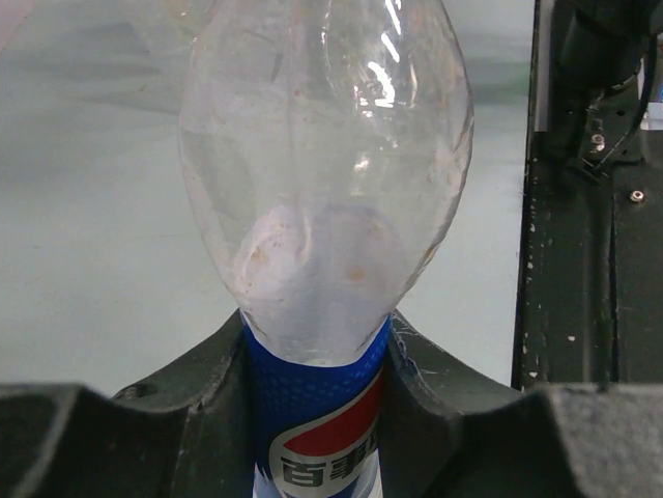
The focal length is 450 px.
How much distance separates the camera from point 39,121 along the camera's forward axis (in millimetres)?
547

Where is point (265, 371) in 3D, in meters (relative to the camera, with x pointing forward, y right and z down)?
(0.092, -0.014, 0.025)

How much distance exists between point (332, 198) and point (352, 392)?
43mm

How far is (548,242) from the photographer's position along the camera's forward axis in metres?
0.350

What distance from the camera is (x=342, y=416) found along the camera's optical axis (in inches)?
3.76

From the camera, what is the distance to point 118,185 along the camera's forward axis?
0.472 metres

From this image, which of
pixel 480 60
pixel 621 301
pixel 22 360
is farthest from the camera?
pixel 480 60

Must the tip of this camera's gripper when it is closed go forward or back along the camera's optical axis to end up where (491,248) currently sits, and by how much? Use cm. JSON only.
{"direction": "forward", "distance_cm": 21.2}

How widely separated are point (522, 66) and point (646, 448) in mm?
481

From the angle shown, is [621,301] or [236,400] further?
[621,301]

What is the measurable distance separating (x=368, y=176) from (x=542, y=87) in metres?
0.420

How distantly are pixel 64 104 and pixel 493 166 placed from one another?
0.516 m

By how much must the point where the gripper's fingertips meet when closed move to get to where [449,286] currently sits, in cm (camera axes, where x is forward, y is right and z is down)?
(20.5, 9.7, 1.2)

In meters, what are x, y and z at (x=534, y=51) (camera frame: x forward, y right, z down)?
(0.444, 0.203, -0.198)

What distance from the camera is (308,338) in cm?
8.1

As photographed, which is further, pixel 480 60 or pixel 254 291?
pixel 480 60

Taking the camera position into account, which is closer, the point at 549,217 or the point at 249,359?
the point at 249,359

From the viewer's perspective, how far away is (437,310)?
347 millimetres

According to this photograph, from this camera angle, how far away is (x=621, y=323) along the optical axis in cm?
31.2

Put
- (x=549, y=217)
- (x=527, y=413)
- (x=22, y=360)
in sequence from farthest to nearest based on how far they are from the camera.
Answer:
(x=22, y=360) → (x=549, y=217) → (x=527, y=413)

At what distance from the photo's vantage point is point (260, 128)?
0.073m

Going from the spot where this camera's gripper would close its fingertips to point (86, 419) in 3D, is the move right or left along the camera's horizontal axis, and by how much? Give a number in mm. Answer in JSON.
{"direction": "left", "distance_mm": 16}

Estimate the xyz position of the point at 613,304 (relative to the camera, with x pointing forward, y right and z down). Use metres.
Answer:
(0.321, 0.204, 0.040)

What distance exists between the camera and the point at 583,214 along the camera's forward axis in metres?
0.354

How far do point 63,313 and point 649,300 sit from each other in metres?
0.489

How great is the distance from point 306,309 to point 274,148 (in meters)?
0.028

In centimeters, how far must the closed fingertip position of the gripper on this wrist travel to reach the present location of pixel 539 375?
23.1
